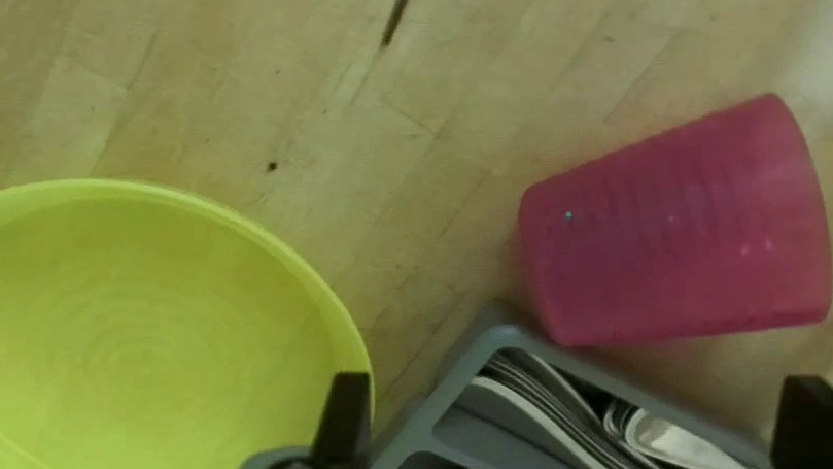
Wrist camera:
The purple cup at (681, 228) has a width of six centimetres.
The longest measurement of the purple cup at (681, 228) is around nine centimetres.
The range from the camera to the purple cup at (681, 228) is twenty centimetres.
